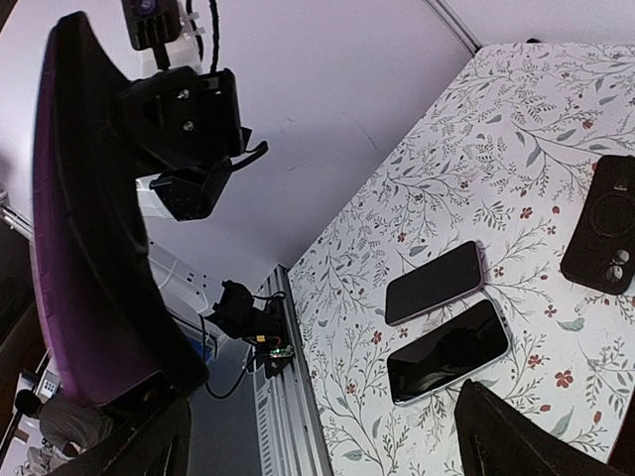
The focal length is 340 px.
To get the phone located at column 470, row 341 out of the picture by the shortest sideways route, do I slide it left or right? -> Right
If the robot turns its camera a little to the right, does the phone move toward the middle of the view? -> Yes
